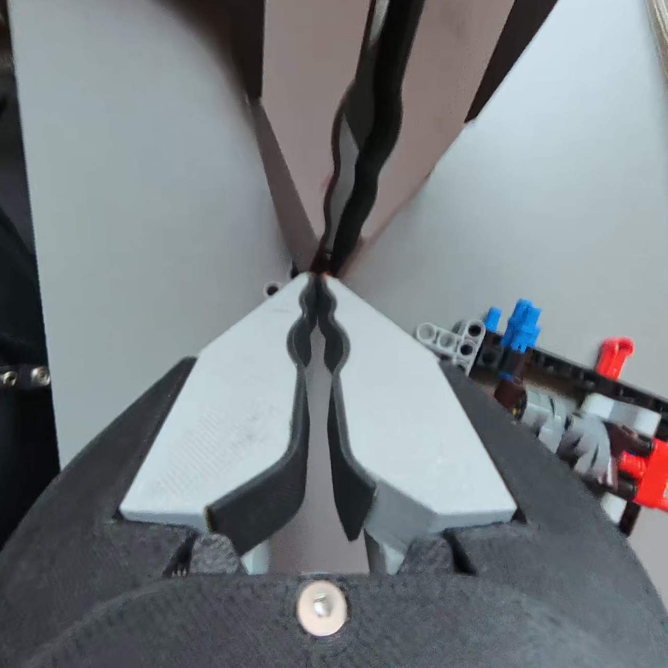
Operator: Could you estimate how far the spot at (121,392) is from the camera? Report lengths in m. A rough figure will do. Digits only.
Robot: 0.17
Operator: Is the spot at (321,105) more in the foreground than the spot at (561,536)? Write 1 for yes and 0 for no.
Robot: 0
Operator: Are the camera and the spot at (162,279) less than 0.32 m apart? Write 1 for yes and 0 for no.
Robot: 1
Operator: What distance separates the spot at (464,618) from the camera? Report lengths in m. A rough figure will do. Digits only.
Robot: 0.05
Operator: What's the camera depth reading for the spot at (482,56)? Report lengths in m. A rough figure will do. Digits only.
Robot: 0.11
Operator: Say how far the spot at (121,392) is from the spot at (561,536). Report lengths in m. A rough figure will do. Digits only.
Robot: 0.16
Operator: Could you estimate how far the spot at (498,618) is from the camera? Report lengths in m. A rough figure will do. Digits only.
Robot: 0.05
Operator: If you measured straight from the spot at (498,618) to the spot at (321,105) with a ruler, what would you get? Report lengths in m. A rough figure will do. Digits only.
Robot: 0.11
